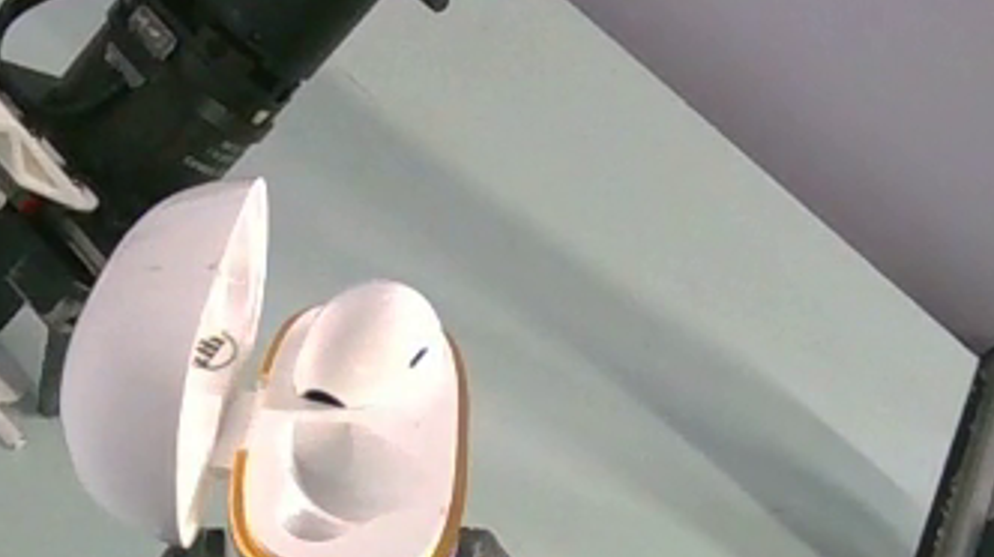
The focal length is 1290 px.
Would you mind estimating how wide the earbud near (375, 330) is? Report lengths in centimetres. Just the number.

1.5

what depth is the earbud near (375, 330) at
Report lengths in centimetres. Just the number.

13.9

